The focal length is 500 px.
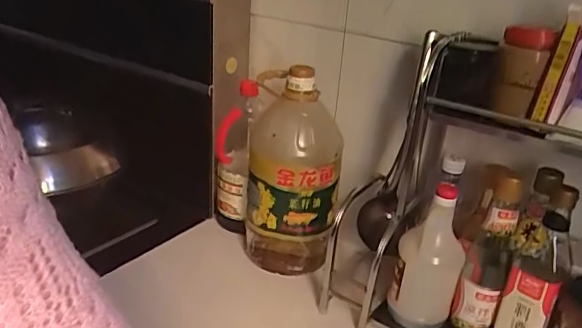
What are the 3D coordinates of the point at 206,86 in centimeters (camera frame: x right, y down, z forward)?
(-14.7, -13.6, 87.2)

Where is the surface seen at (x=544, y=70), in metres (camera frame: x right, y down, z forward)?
(0.290, -0.107, 0.571)

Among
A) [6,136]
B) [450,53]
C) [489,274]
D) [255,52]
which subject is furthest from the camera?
[255,52]

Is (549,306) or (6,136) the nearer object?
(6,136)

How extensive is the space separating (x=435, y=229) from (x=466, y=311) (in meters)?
0.122

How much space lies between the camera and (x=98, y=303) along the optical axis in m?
0.266

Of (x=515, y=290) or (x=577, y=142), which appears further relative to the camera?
(x=515, y=290)

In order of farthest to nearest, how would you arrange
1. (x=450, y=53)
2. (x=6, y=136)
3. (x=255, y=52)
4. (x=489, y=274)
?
1. (x=255, y=52)
2. (x=489, y=274)
3. (x=450, y=53)
4. (x=6, y=136)

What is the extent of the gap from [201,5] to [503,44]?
492mm

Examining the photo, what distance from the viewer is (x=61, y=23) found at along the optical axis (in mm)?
781

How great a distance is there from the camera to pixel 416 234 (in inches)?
27.85

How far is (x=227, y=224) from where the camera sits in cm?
96.6

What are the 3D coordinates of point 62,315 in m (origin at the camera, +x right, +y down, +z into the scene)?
(-0.109, 0.072, 0.239)

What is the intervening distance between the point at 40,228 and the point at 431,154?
60.3 centimetres

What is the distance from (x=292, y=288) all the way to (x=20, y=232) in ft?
2.149

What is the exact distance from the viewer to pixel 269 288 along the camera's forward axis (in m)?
0.867

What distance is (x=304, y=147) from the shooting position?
759mm

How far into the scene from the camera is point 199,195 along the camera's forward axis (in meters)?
0.982

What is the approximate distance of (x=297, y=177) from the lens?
2.495 ft

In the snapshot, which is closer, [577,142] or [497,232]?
[577,142]

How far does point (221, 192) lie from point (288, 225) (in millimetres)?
186

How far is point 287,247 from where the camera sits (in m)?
0.829

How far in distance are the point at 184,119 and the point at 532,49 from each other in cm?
60.8
